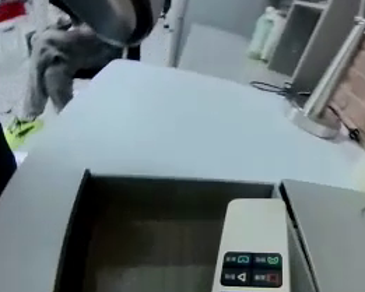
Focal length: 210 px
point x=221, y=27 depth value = 1.640 meters.
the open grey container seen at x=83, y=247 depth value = 0.154 meters.
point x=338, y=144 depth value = 0.382 meters.
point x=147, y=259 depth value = 0.163 meters.
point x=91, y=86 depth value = 0.405 meters.
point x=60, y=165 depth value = 0.245 meters.
